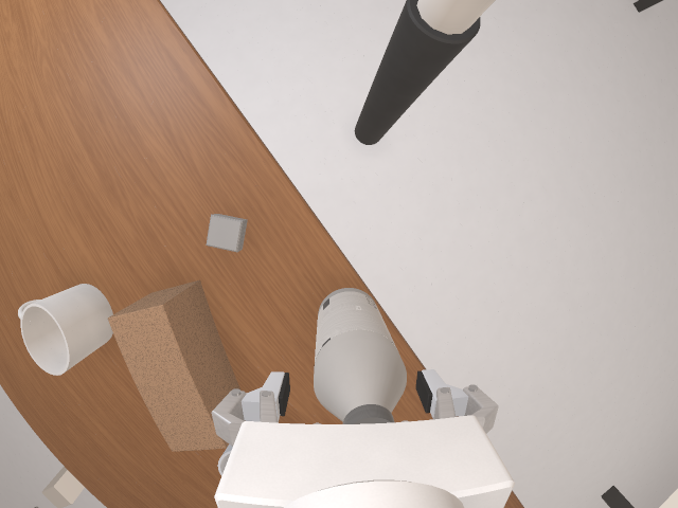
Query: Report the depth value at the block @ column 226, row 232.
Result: 32.1 centimeters from the camera.
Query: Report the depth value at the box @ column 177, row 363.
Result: 26.7 centimeters from the camera.
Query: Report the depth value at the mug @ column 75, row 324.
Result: 28.1 centimeters from the camera.
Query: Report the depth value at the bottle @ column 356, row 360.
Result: 20.6 centimeters from the camera.
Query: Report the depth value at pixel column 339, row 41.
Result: 95.6 centimeters from the camera.
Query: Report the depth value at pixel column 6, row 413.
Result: 114.9 centimeters from the camera.
